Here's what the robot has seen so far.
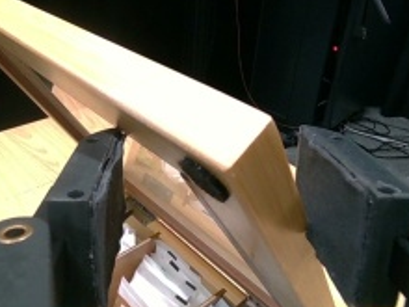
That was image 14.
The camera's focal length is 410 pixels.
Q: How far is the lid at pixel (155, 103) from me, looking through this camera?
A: The lid at pixel (155, 103) sits 0.076 m from the camera.
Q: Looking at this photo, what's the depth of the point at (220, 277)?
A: From the viewpoint of this photo, the point at (220, 277) is 0.284 m away.
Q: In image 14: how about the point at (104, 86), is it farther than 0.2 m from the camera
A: No.
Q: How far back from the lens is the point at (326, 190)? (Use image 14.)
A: The estimated depth of the point at (326, 190) from the camera is 0.087 m.
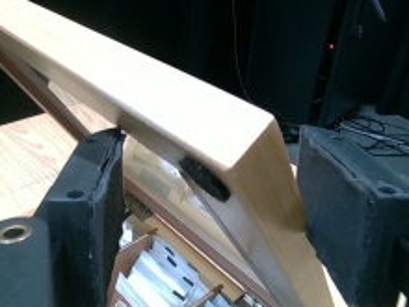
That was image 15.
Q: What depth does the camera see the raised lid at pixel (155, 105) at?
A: The camera is separated from the raised lid at pixel (155, 105) by 0.076 m.
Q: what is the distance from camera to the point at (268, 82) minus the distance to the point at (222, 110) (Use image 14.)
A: The difference in camera distance, the point at (268, 82) minus the point at (222, 110), is 1.694 m.
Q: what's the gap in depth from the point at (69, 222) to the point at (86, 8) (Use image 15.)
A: The additional distance from the camera to the point at (86, 8), beyond the point at (69, 222), is 1.014 m.
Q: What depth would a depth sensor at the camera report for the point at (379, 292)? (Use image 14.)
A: The camera sees the point at (379, 292) at a depth of 0.078 m.
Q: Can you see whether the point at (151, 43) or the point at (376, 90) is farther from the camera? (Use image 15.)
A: Of the point at (151, 43) and the point at (376, 90), the more remote from the camera is the point at (376, 90).
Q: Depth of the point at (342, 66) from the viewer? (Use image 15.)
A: The range from the camera to the point at (342, 66) is 1.701 m.
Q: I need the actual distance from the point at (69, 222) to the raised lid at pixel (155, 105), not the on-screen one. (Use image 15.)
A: From the point at (69, 222) to the raised lid at pixel (155, 105) it is 0.026 m.
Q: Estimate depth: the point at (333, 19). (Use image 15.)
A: The camera sees the point at (333, 19) at a depth of 1.570 m.
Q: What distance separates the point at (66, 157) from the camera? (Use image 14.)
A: From the lens, the point at (66, 157) is about 0.517 m away.
